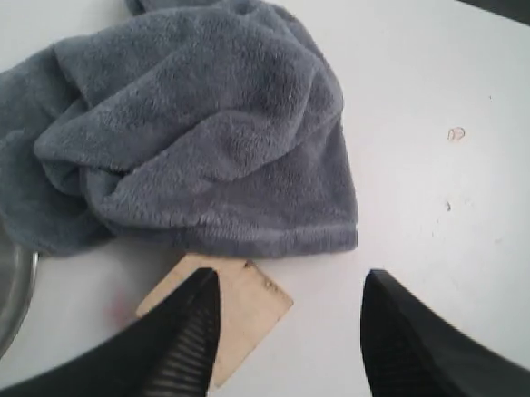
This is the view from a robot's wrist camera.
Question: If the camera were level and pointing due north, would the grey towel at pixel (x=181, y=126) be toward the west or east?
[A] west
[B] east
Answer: A

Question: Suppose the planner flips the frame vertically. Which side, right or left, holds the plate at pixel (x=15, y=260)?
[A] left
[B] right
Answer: A

